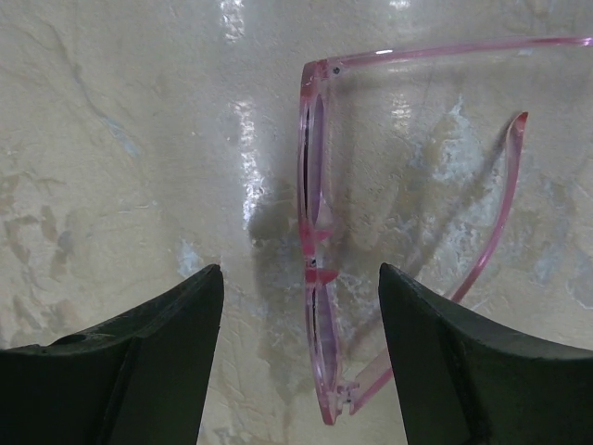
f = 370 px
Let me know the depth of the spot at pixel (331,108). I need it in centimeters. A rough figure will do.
15 centimeters.
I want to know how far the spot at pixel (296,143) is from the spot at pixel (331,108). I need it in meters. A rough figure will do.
0.02 meters.
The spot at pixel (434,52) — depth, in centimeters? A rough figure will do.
14 centimeters.
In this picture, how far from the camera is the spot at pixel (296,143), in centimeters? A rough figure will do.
16 centimeters.
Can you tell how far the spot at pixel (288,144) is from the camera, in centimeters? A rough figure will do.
16 centimeters.
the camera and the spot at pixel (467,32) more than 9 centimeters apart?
Yep.
